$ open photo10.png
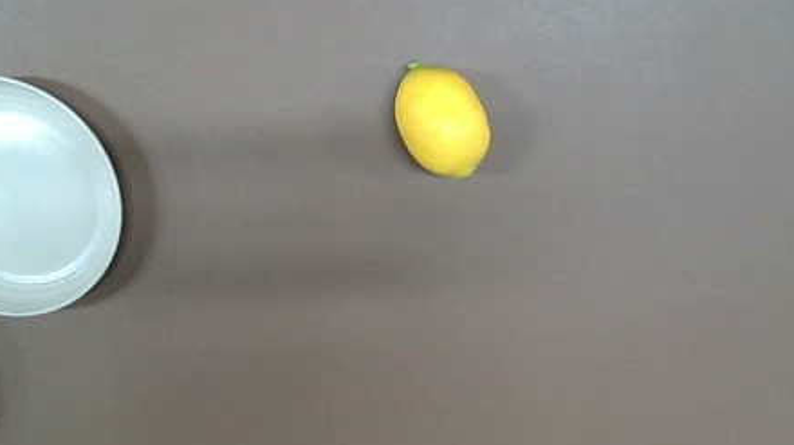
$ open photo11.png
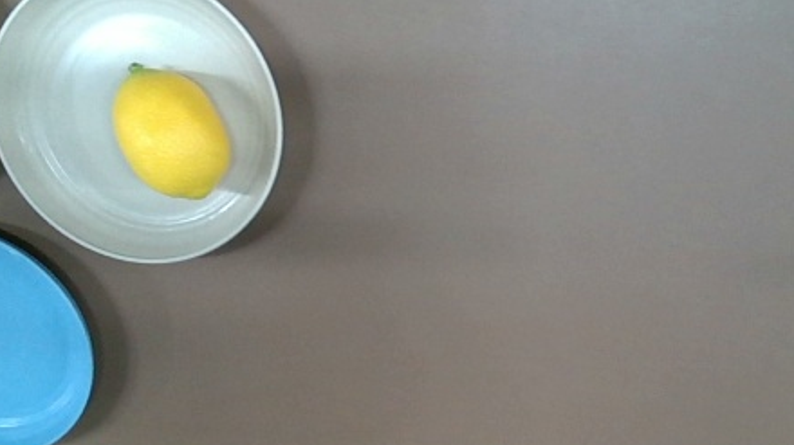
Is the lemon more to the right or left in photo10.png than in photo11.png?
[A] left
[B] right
B
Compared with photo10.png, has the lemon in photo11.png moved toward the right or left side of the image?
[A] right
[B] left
B
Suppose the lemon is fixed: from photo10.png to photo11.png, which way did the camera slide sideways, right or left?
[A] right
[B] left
A
